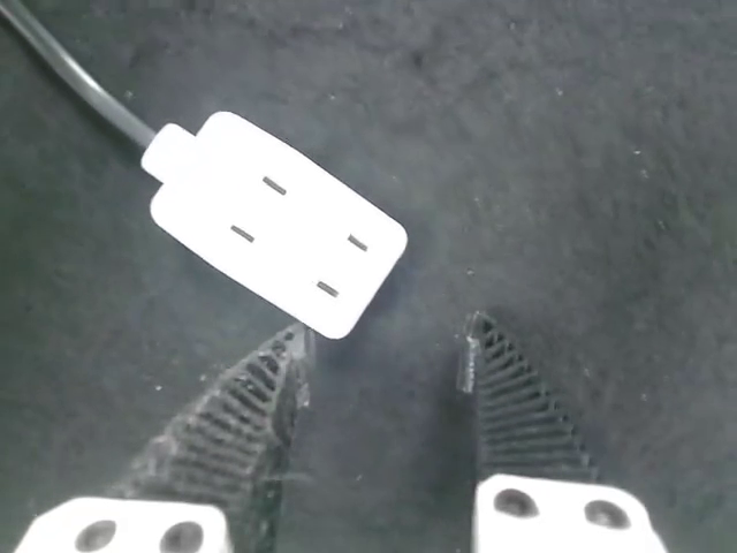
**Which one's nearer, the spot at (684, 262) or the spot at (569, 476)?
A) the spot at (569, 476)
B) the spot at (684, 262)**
A)

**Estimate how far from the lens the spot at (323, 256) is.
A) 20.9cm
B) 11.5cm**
B)

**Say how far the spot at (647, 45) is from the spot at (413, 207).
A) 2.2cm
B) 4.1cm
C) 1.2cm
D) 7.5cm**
D)

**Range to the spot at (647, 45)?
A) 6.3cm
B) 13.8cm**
B)

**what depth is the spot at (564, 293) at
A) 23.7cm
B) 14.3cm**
B)

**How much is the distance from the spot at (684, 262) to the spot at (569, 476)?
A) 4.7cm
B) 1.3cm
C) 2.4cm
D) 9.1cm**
D)

